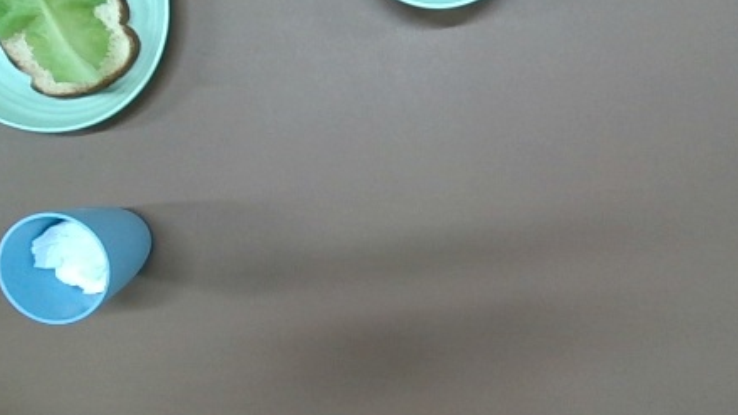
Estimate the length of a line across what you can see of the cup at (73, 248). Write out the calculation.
Physical size ≈ 8.3 cm
Edges: (73, 209), (73, 321)
Size in pixels = 321 - 209 = 112 px
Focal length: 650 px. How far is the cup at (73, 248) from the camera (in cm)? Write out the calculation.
Distance = focal length · physical size / size in pixels = 650 · 8.3 / 112 = 48.2 cm
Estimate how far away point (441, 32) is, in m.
0.529
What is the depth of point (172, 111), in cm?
53.7
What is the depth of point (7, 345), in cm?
56.7
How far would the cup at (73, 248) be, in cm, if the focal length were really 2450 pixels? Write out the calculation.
Distance = focal length · physical size / size in pixels = 2450 · 8.3 / 112 = 181.6 cm
